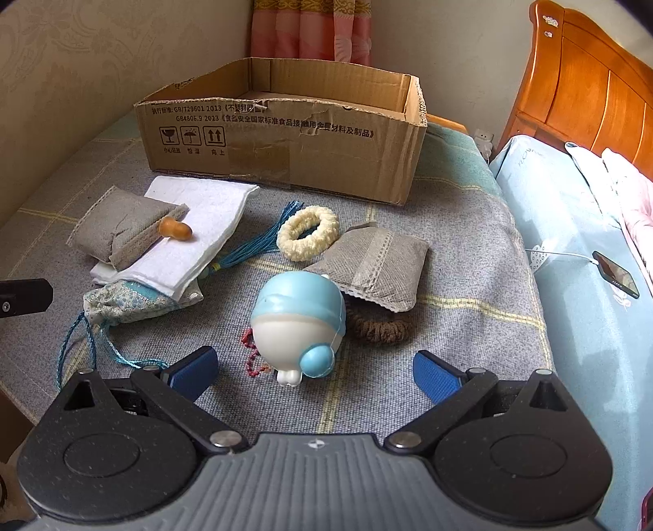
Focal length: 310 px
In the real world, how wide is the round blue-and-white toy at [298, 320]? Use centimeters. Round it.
I'd say 4cm.
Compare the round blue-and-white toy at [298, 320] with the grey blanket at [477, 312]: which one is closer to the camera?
Going with the round blue-and-white toy.
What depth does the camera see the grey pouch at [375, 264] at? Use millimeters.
The grey pouch at [375, 264] sits about 170mm away.
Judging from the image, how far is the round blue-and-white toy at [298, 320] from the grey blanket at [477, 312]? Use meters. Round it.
Around 0.12m, point to point.
